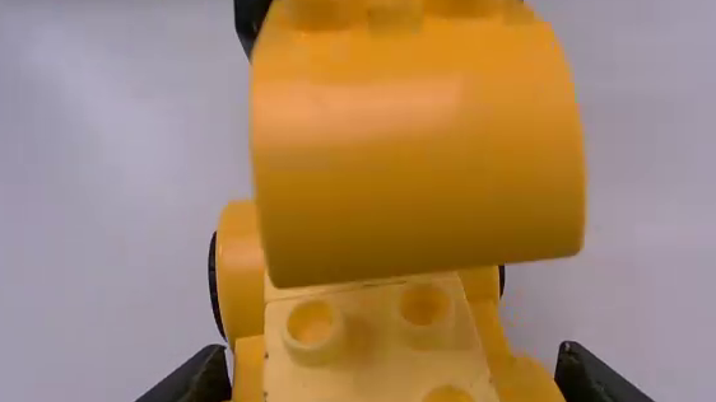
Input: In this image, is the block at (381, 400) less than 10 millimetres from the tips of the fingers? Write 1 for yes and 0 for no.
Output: 0
